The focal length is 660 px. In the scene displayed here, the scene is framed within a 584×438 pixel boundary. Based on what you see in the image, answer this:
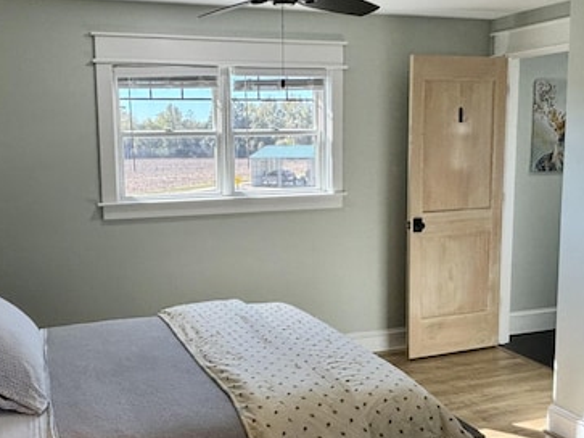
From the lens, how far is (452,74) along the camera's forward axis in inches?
178

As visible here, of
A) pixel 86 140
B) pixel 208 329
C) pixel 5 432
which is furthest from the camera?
pixel 86 140

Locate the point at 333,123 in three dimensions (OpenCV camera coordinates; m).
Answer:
(0.28, -0.64, 4.44)

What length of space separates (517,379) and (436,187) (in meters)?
1.36

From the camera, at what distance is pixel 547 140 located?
5.14 meters

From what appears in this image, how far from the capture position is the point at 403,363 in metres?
4.56

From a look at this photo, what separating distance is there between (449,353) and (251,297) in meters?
1.51

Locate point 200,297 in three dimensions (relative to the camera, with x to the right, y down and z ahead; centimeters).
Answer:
(-59, 50, 420)

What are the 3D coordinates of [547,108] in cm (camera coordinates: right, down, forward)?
(194, -84, 510)

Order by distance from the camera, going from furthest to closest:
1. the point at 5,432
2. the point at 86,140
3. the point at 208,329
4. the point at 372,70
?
1. the point at 372,70
2. the point at 86,140
3. the point at 208,329
4. the point at 5,432

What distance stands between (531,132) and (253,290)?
96.8 inches

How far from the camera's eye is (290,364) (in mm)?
2478

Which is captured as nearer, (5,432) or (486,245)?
(5,432)

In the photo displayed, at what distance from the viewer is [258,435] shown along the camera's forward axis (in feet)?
6.77

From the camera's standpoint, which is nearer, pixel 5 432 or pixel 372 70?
pixel 5 432

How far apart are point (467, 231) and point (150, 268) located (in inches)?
87.5

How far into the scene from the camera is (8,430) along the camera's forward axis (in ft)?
6.56

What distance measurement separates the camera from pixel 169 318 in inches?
125

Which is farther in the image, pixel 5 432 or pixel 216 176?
pixel 216 176

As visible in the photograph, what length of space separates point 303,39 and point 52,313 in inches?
92.3

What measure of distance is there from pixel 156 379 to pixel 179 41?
231cm

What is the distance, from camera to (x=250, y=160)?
4320mm

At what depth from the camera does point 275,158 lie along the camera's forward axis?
4406mm
